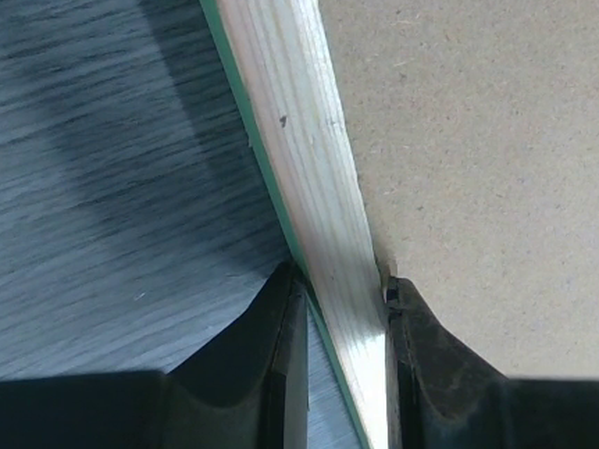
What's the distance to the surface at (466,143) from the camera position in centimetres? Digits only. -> 14.1
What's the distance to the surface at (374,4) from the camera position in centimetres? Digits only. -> 11.3
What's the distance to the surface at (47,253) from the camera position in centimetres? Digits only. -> 12.5
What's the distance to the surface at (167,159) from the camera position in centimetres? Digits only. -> 12.1
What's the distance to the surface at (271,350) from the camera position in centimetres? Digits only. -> 9.3
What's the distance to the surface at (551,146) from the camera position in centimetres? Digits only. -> 15.1
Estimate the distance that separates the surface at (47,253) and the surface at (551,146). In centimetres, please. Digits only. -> 12.1
